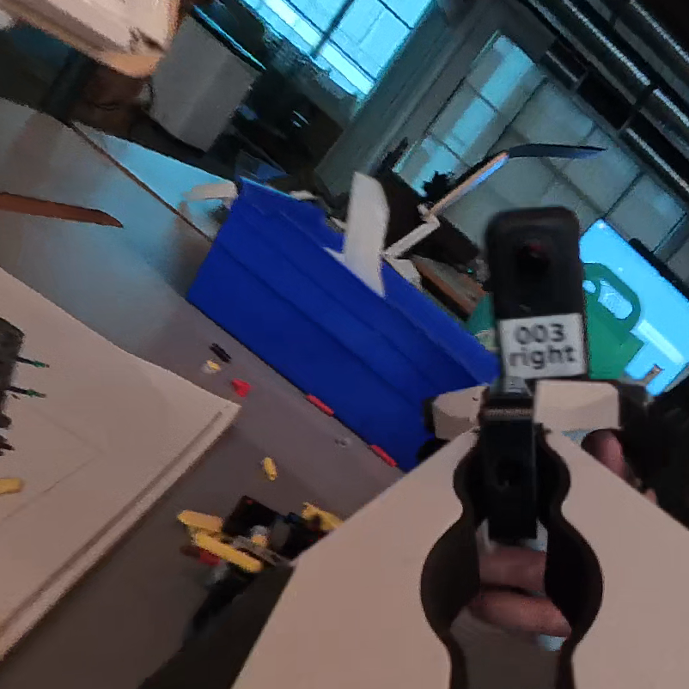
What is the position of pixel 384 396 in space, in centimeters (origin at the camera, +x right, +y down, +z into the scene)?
(3.6, 4.5, 56.9)

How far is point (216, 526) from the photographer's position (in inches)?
13.04

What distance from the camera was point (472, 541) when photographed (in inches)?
4.09

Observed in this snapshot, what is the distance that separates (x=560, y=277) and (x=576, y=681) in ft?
0.90

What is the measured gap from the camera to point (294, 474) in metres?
0.45

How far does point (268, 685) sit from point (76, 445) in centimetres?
28.1

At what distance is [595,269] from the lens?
1445 mm

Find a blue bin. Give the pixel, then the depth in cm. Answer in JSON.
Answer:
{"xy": [322, 334], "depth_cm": 57.6}

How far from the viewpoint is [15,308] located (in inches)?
16.57

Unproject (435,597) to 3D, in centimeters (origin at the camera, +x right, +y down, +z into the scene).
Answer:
(1.2, 3.4, 8.9)

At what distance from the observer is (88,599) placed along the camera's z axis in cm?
26.0

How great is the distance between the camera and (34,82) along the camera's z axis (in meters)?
4.11

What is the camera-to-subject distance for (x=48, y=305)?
0.45 meters
